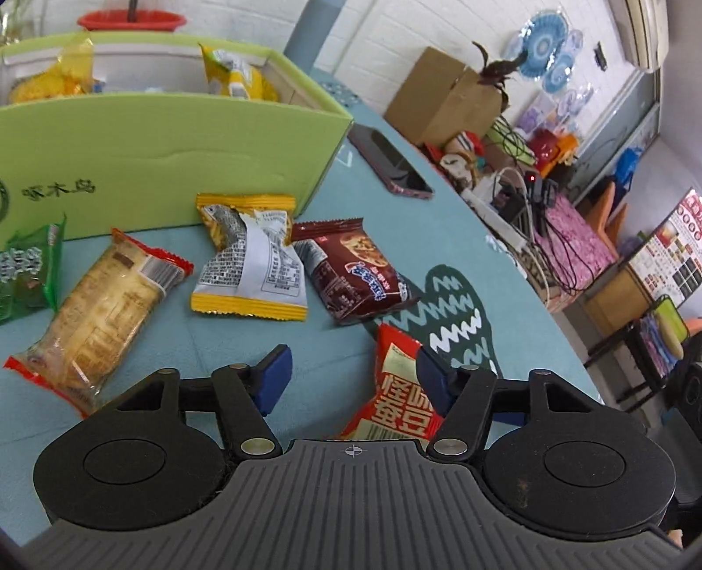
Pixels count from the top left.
Input: Camera distance of the yellow-and-white packet seen at (250, 267)?
a. 0.163 m
b. 0.086 m
c. 0.311 m
Output: a
Input: Camera distance of the red packet seen at (395, 394)?
a. 0.153 m
b. 0.255 m
Output: a
Input: Camera distance of the green box seen at (175, 144)?
a. 0.140 m
b. 0.398 m
c. 0.236 m
Output: a
Input: Camera distance of the yellow bag seen at (236, 79)?
a. 0.117 m
b. 0.186 m
Output: b
